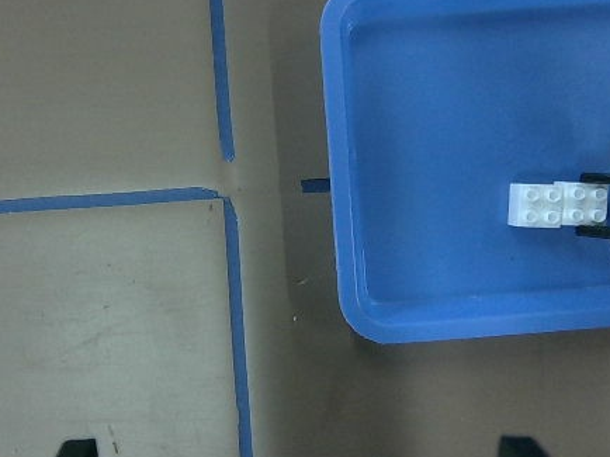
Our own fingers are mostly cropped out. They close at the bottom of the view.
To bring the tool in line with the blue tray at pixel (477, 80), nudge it right.
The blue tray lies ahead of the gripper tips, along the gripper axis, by 350 mm.
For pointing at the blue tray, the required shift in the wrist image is up.
